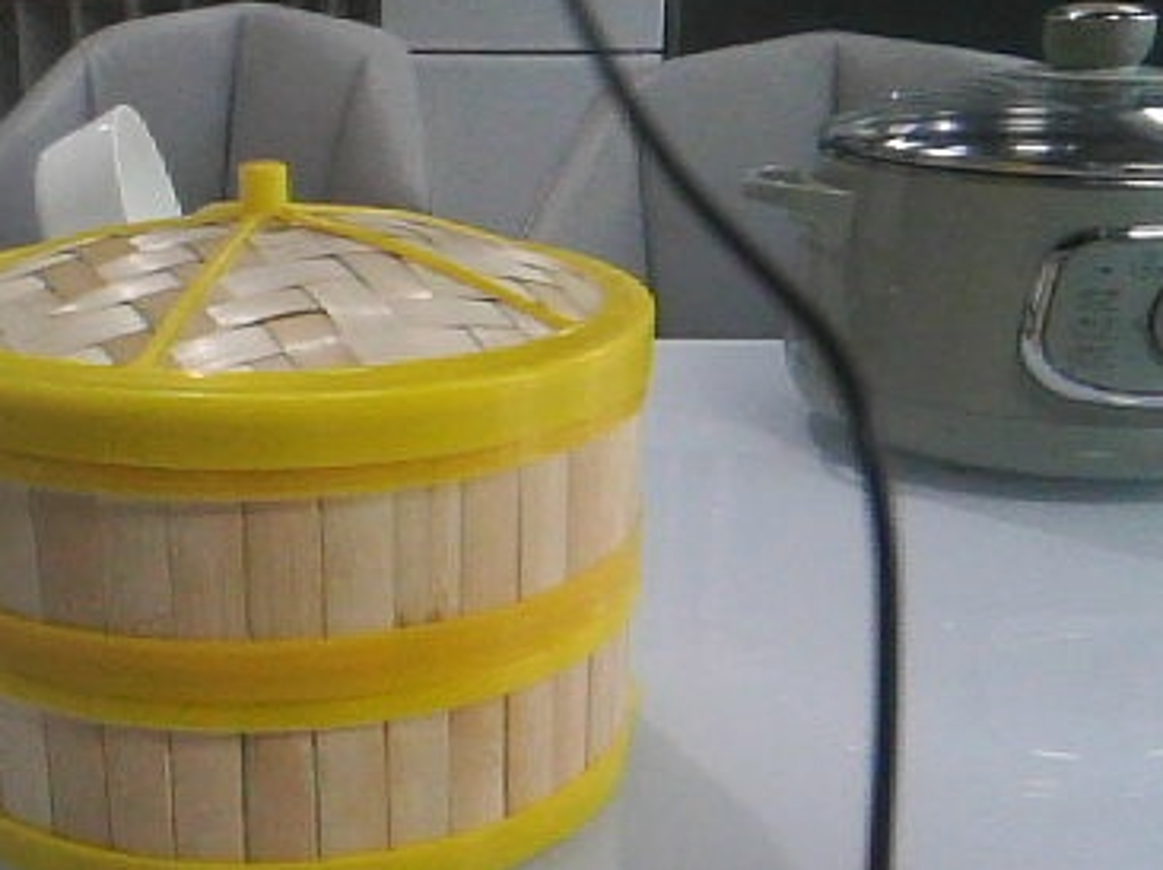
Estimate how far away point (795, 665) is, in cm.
54.2
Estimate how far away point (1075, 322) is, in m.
0.64
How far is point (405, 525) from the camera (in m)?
0.37
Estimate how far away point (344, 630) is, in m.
0.38
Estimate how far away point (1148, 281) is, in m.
0.62
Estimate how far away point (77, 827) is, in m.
0.40
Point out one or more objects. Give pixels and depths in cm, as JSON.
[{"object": "glass pot lid", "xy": [1101, 100], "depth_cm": 69.9}]
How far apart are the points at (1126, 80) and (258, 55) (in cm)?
104.3
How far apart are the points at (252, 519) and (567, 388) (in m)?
0.08
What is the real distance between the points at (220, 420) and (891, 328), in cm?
43.5
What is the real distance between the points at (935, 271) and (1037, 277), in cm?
4.3
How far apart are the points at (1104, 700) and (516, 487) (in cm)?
25.3
